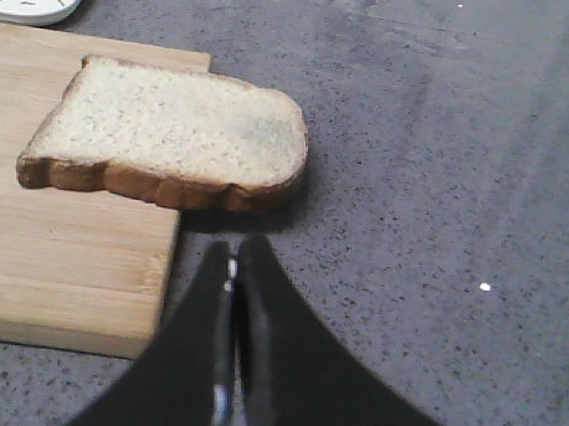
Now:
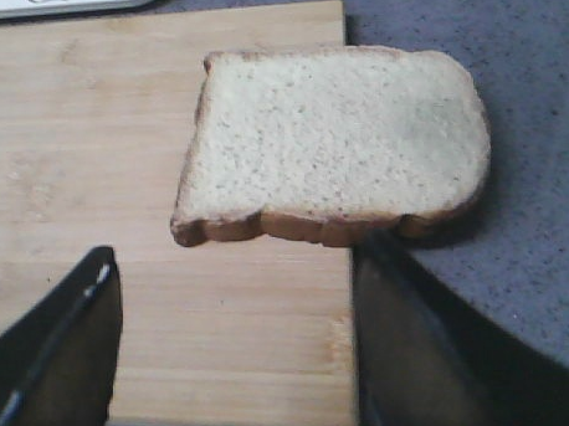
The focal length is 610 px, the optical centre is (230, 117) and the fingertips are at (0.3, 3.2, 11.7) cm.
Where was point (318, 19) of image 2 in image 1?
[188, 61]
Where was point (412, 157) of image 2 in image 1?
[245, 150]
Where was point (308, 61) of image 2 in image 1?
[175, 76]
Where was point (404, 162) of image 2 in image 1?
[238, 151]
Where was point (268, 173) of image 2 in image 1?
[121, 138]
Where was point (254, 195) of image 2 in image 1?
[104, 150]
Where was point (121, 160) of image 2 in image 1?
out of view
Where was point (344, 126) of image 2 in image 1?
[195, 120]
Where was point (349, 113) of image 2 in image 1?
[201, 114]
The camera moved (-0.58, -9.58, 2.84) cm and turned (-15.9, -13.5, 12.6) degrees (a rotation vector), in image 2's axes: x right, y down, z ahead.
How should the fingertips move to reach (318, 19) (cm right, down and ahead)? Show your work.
Same point in image 1: (188, 61)
Lens distortion: small
With the camera's turn undone = (188, 61) rotated by (15.9, 13.5, -12.6) degrees = (303, -125)
Shift in y = -125 - 19 = -144 px
Pixels from centre = -125 - 117 = -242 px
Depth = (focal length * move down - pixels from centre * move ahead) / shift = (610 * (-9.58) - (-242) * 2.84) / (-144) = (-5843.8 - (-687.28)) / (-144) = -5156.52 / (-144) = 35.8 cm
Right of the camera = (x - centre x) * depth / focal length = (318 - 230) * 35.8 / 610 = 5.2 cm
Down from the camera = (y - centre y) * depth / focal length = (19 - 117) * 35.8 / 610 = -5.8 cm
Offset = (right, down, depth) - fingertips = (5.2, -5.8, 35.8) - (0.3, 3.2, 11.7) = (4.9, -9.0, 24.1) cm
Between the fingers? no
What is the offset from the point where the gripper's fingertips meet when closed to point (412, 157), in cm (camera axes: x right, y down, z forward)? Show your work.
Same point in image 1: (245, 150)
Lens distortion: small
With the camera's turn undone = (245, 150) rotated by (15.9, 13.5, -12.6) degrees = (382, -44)
Shift in y = -44 - 157 = -201 px
Pixels from centre = -44 - 117 = -161 px
Depth = (focal length * move down - pixels from centre * move ahead) / shift = (610 * (-9.58) - (-161) * 2.84) / (-201) = (-5843.8 - (-457.24)) / (-201) = -5386.56 / (-201) = 26.8 cm
Right of the camera = (x - centre x) * depth / focal length = (412 - 230) * 26.8 / 610 = 8.0 cm
Down from the camera = (y - centre y) * depth / focal length = (157 - 117) * 26.8 / 610 = 1.8 cm
Offset = (right, down, depth) - fingertips = (8.0, 1.8, 26.8) - (0.3, 3.2, 11.7) = (7.7, -1.4, 15.1) cm
Between the fingers? no
